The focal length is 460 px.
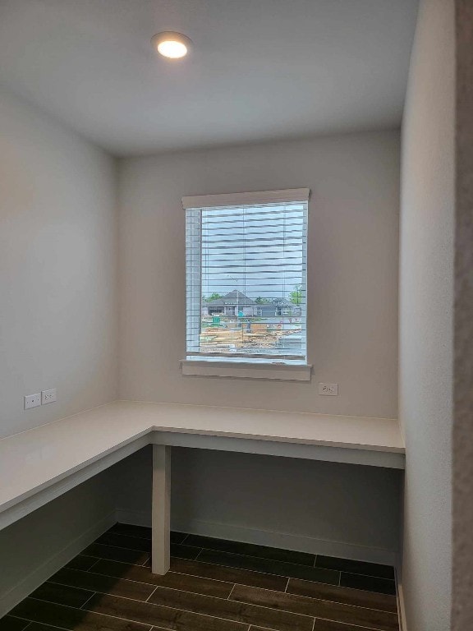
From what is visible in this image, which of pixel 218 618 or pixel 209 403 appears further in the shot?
pixel 209 403

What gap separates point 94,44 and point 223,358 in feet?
6.54

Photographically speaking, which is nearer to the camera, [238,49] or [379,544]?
[238,49]

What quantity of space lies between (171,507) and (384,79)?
2.97m

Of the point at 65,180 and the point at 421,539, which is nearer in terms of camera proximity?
the point at 421,539

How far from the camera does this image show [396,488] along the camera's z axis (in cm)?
284

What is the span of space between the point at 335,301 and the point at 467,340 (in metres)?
2.12

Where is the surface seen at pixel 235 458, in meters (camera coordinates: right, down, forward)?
(-0.01, 0.97, 3.14)

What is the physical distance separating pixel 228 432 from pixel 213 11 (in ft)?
6.49

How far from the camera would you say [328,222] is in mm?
2979

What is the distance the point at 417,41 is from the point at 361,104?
0.83m

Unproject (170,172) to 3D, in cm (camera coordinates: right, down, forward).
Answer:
(-47, -103, 329)

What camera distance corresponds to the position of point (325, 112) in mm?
2623

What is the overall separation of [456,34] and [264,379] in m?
2.45

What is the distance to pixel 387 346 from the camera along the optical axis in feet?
9.39

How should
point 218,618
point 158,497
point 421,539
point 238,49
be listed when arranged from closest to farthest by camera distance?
point 421,539, point 238,49, point 218,618, point 158,497

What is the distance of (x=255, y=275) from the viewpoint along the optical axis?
124 inches

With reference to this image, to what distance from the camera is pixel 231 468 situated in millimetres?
3156

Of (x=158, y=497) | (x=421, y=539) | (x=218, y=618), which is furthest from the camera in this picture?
(x=158, y=497)

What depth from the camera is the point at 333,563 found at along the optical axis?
9.37 ft

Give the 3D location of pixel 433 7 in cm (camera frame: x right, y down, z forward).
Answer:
(52, -81, 121)

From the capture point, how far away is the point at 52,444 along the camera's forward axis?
92.7 inches

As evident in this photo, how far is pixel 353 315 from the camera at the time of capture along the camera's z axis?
9.61 feet
